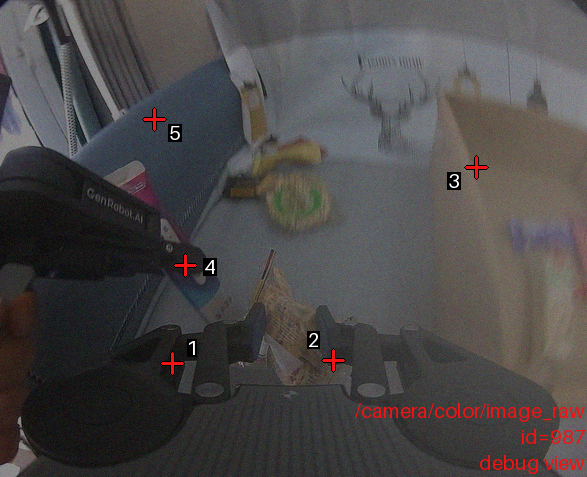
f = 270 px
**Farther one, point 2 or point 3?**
Ranking point 2 and point 3 by depth, the farther comes out as point 3.

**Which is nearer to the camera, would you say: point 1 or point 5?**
In the comparison between point 1 and point 5, the closer to the camera is point 1.

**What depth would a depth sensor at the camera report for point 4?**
The camera depth at point 4 is 16.0 centimeters.

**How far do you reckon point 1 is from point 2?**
Taking depth into account, point 1 and point 2 are 5.4 centimeters apart.

